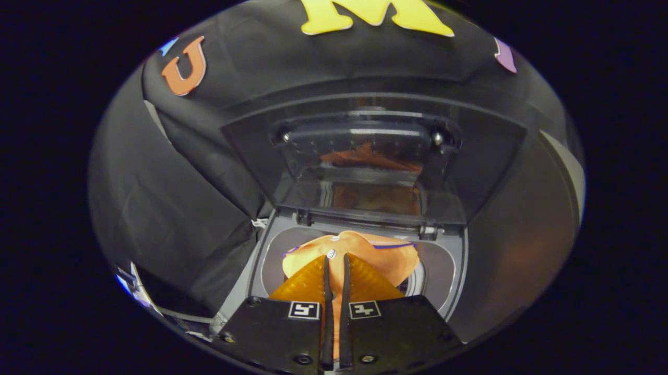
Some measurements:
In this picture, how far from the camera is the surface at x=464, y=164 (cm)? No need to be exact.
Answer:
14 cm.
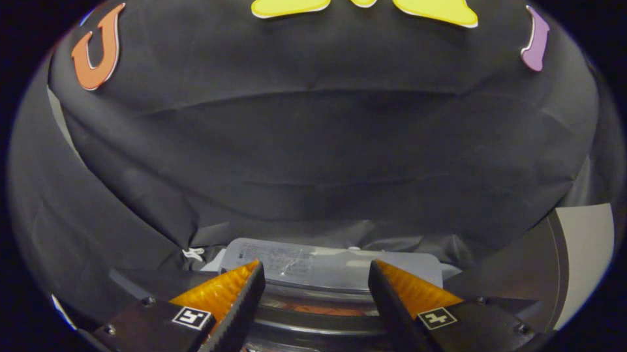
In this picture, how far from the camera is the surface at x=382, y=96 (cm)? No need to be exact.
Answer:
34 cm.
